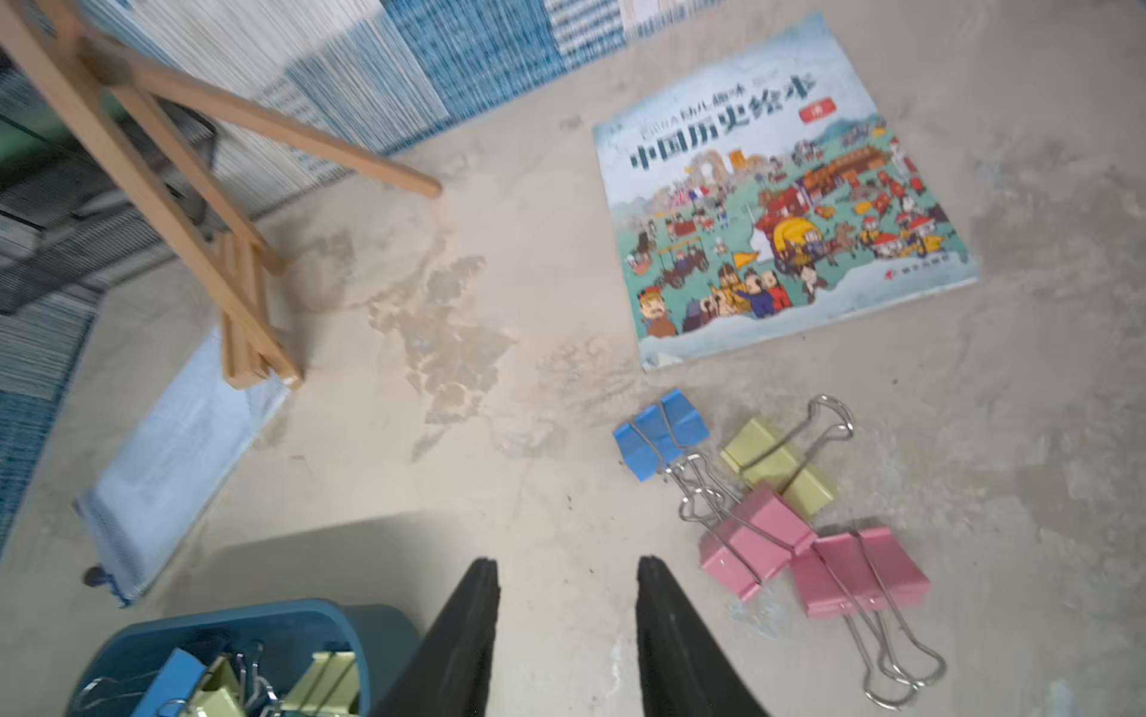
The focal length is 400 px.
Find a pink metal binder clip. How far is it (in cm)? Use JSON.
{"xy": [857, 576], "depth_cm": 18.8}
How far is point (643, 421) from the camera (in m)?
0.259
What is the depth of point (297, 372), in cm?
38.5
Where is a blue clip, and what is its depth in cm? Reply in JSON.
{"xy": [686, 424], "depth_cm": 23.6}
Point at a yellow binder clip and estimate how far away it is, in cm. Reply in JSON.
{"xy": [761, 456], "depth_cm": 22.1}
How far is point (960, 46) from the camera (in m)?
0.287
